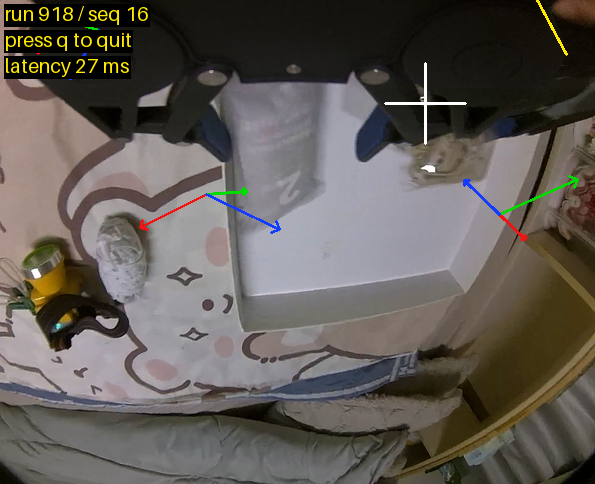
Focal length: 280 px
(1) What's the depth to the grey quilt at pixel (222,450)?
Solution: roughly 0.441 m
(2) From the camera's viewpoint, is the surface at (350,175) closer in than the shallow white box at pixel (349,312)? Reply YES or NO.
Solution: YES
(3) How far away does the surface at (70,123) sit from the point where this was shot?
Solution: roughly 0.154 m
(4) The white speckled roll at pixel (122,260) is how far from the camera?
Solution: roughly 0.195 m
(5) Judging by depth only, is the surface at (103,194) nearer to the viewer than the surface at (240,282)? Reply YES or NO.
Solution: YES
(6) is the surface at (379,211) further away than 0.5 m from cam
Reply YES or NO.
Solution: NO
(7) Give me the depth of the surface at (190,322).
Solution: roughly 0.314 m
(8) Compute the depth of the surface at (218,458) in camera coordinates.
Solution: roughly 0.439 m
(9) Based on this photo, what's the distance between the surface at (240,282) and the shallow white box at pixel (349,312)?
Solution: roughly 0.133 m
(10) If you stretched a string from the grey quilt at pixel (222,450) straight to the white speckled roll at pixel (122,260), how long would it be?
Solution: roughly 0.521 m
